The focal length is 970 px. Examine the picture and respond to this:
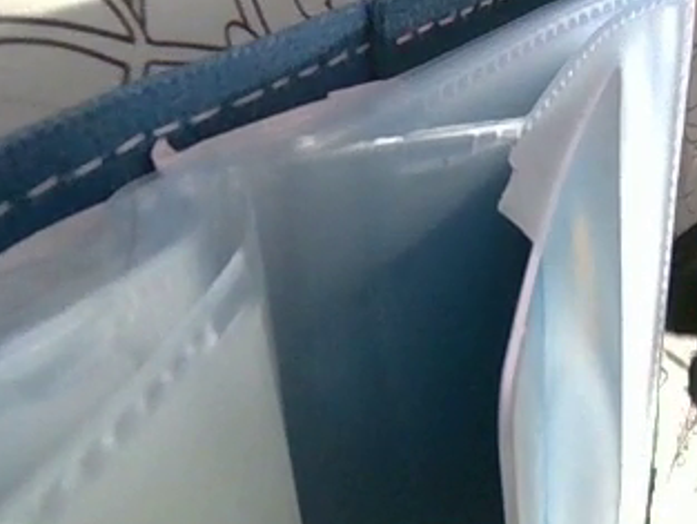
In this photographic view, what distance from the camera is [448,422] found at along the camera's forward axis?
95mm

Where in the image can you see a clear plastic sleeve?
[397, 344]

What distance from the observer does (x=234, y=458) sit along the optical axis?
7.2 cm

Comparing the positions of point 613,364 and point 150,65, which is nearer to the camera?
point 150,65

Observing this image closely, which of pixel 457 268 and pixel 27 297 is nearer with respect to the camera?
pixel 27 297

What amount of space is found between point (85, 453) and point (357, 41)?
0.121ft

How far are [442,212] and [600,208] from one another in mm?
27

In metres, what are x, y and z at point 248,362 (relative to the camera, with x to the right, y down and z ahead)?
(-0.007, 0.007, 0.071)

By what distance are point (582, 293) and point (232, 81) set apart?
52 millimetres

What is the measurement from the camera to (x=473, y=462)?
10.1cm

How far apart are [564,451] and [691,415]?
0.063m

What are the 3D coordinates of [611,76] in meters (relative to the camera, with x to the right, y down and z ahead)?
(0.027, -0.019, 0.098)

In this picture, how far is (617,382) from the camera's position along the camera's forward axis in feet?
0.385

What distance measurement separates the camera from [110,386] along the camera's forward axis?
0.204ft

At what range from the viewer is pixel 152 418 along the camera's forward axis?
0.065m

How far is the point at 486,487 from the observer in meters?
0.103

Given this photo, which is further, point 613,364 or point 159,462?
point 613,364

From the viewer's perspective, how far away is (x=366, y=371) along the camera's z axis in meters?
0.083
